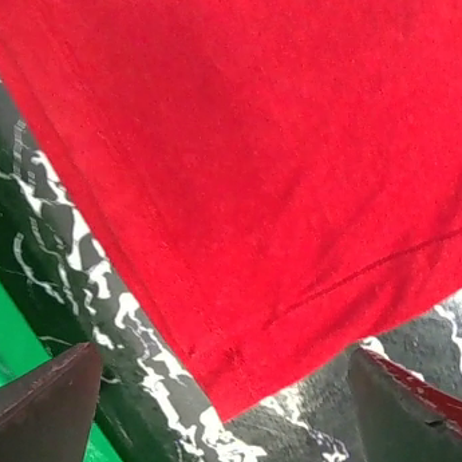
Prompt: Exercise: find the lateral displacement from the fingertips to the red cloth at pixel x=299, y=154. Round it.
Response: 3 cm right

Prompt: How far forward, along the gripper's axis, is the red cloth from the tips of the jaws? Round it.
Response: about 12 cm

